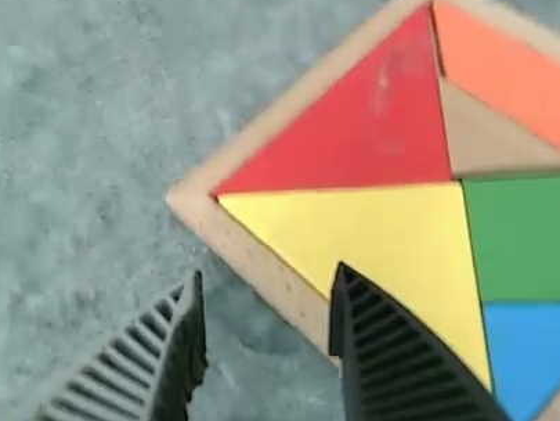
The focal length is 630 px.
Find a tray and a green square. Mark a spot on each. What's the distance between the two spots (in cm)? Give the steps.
Tray: pixel (300, 94), depth ~ 19.8 cm
Green square: pixel (542, 234), depth ~ 16.4 cm
Offset across the image ~ 7.4 cm
Depth offset = 19.8 - 16.4 = 3.4 cm
Total distance = sqrt(offset across the image**2 + depth offset**2) = sqrt(7.4**2 + 3.4**2) = 8.1 cm
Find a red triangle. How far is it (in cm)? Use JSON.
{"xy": [362, 123], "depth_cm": 18.9}
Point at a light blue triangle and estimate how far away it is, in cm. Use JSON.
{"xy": [542, 341], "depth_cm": 15.4}
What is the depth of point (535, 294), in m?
0.158
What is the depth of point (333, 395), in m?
0.159
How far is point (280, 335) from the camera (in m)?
0.166
